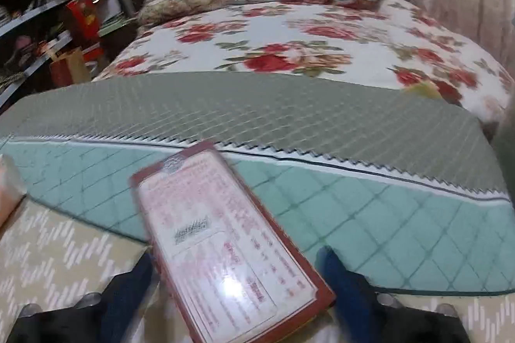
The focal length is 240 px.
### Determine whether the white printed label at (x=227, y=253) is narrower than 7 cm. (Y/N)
Y.

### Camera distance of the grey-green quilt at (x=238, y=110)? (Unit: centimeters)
22 cm.

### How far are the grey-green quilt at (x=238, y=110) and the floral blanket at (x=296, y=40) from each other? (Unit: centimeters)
44 cm.

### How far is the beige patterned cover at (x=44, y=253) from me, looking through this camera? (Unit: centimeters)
14 cm.

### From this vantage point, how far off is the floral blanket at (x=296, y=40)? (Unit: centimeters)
51 cm.

